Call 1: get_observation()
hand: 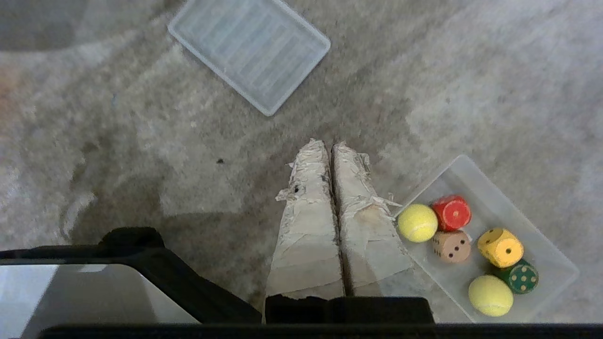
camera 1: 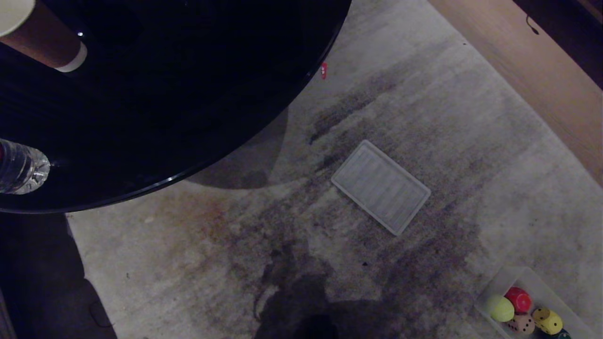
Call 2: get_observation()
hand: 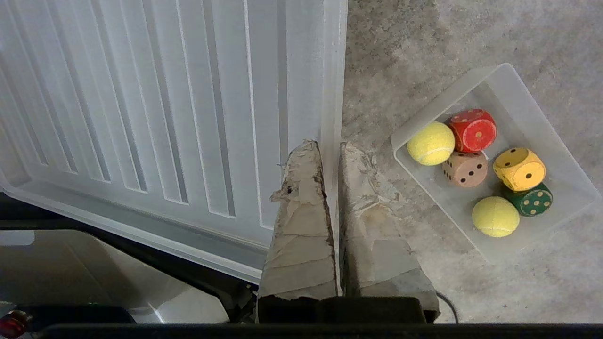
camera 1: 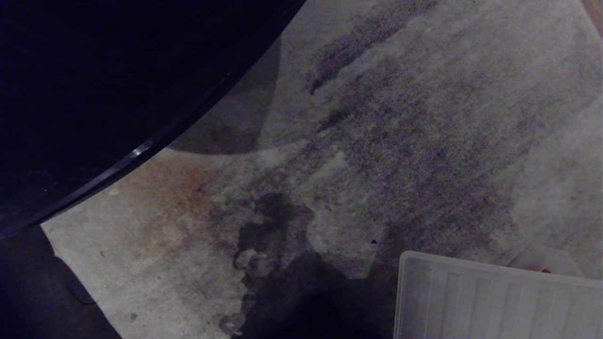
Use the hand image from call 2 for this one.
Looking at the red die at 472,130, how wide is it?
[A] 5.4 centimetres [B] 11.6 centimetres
[A] 5.4 centimetres
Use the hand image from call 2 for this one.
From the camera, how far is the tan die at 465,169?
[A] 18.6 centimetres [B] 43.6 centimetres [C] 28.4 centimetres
[B] 43.6 centimetres
